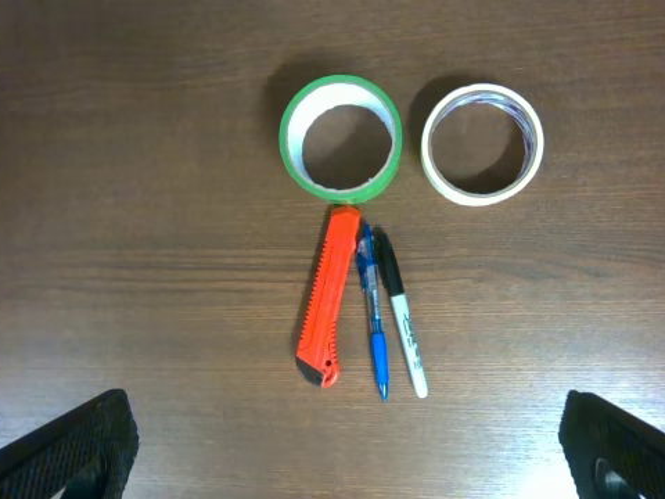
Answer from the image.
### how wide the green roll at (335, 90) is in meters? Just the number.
0.09

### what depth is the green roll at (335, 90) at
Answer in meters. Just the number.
0.34

